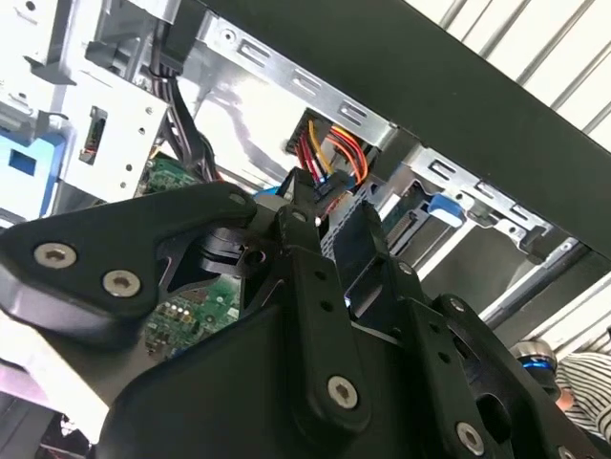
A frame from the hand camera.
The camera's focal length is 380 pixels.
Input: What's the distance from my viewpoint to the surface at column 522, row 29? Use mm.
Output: Somewhere near 285 mm.
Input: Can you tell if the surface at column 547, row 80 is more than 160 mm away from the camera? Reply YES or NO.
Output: YES
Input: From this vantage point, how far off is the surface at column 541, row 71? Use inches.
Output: Roughly 11.9 in.
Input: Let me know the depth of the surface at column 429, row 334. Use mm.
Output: Depth: 89 mm.
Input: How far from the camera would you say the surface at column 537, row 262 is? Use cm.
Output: The camera is 18.6 cm from the surface at column 537, row 262.
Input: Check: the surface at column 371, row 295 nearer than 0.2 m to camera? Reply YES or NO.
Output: YES
